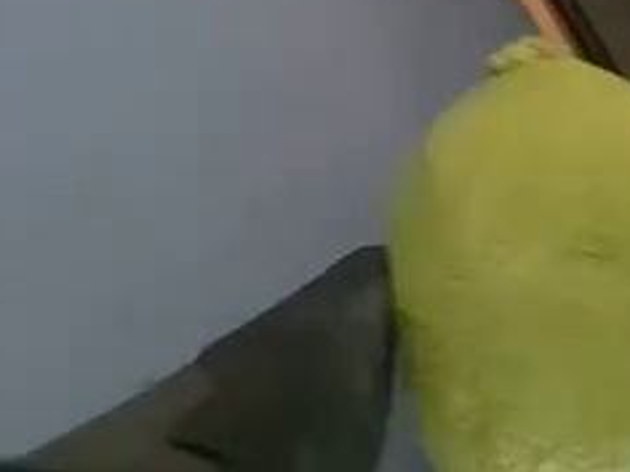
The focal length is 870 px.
Question: Can you tell how far the spot at column 556, row 217 is from the camera in centimeters? Digits only.
Answer: 9.1

Question: The green fruit near column 569, row 305 is how far from the camera in centimeters? Digits only.
Answer: 9.0

Question: depth of the spot at column 14, row 22
[centimeters] Digits only.
Answer: 16.2

Question: Is the gap between the camera and the spot at column 129, row 182 smaller than 30 centimetres?
Answer: yep

Question: The spot at column 289, row 201 — depth in centimeters? Digits only.
Answer: 14.2

Question: Looking at this photo, is the spot at column 524, row 164 farther from the camera than the spot at column 399, row 156?
Answer: nope

